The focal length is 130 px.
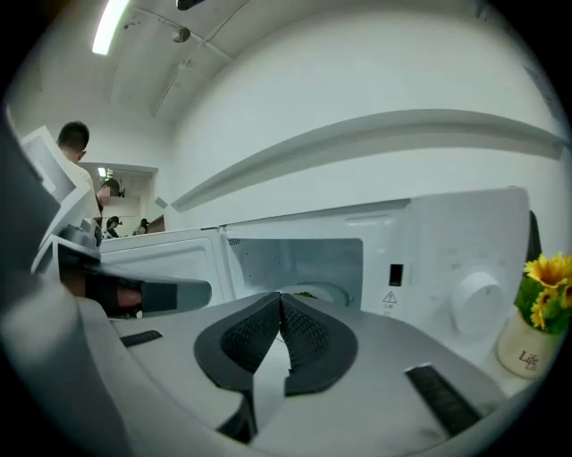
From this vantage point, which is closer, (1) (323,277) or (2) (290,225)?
(2) (290,225)

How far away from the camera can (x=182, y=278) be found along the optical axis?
0.24m

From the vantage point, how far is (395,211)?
3.79 inches

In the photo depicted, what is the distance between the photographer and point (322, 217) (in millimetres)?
144

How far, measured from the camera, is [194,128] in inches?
53.07

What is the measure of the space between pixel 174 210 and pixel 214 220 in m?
1.22

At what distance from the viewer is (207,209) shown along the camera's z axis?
1492 millimetres

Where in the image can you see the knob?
(478, 300)

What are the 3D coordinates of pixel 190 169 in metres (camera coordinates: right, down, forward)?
(-1.146, -0.720, 1.410)

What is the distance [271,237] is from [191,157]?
1.86 m

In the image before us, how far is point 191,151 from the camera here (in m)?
1.38

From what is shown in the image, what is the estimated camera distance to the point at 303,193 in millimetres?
897

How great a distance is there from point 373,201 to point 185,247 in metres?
0.33

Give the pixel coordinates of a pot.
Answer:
(527, 349)

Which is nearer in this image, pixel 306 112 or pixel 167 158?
pixel 306 112

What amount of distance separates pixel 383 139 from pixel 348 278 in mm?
805

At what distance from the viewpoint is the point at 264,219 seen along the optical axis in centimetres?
20.7

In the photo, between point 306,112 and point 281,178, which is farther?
point 281,178

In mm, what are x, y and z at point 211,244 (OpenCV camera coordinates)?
(-164, 40, 286)
